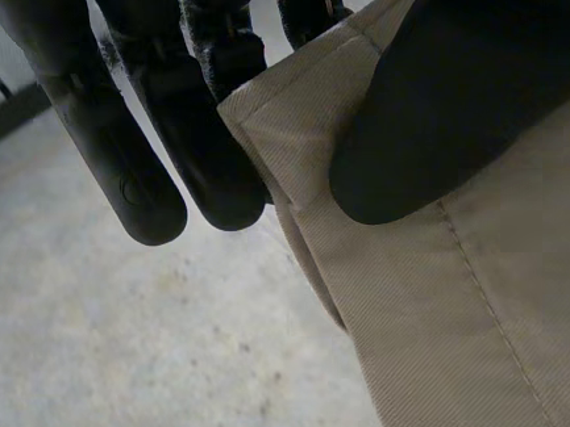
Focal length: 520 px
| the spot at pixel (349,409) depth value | 556 mm. |
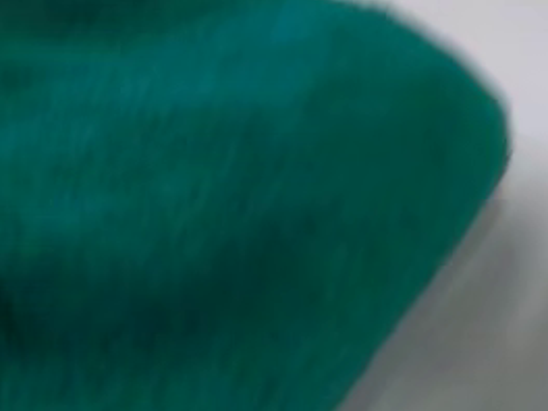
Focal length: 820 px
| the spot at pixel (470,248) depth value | 231 mm. |
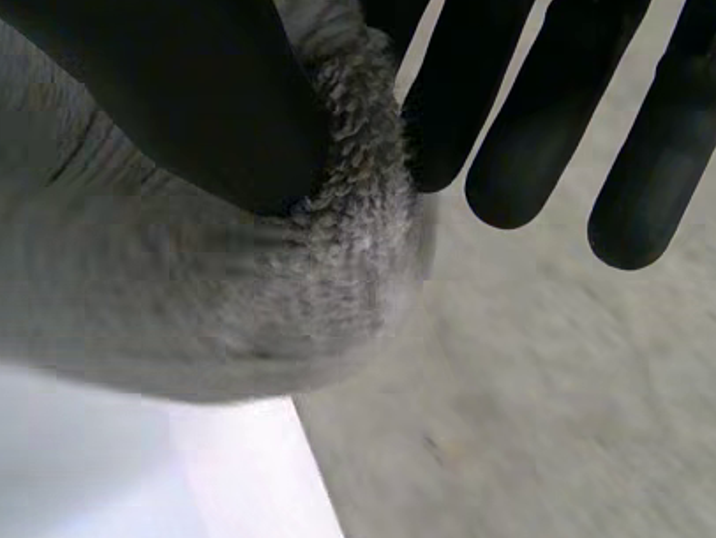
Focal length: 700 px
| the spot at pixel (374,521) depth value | 632 mm. |
